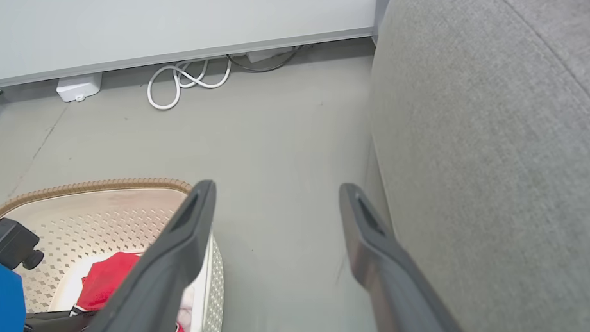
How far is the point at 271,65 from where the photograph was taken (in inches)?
28.67

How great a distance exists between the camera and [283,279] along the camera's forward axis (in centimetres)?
42.7

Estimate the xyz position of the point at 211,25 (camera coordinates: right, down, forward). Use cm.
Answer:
(-16.9, -28.0, 62.2)

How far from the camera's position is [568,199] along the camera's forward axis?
0.126 m

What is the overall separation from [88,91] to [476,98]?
0.816 meters

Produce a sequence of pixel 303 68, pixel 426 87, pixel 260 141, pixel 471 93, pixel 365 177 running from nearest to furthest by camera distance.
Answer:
1. pixel 471 93
2. pixel 426 87
3. pixel 365 177
4. pixel 260 141
5. pixel 303 68

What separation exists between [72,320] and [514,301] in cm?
34.9

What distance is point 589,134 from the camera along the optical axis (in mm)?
127

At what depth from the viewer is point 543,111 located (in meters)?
0.145

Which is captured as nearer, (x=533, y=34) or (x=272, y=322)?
(x=533, y=34)

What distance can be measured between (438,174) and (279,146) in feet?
1.276

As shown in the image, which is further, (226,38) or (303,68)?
(303,68)

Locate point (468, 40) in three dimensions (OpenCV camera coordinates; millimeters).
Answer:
(107, -78, 199)

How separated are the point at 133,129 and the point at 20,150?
0.255 meters

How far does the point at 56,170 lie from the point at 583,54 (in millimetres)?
749

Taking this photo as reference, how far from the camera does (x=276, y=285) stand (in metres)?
0.422

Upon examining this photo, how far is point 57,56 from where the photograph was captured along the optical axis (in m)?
0.643

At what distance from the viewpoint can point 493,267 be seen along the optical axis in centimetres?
15.5

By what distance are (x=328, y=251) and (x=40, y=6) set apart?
0.691 metres

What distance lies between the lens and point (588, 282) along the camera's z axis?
0.112m

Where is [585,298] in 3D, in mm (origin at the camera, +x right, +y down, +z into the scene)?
(106, 48, 112)

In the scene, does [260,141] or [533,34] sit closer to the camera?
[533,34]

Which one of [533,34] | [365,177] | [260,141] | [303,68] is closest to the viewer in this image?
[533,34]
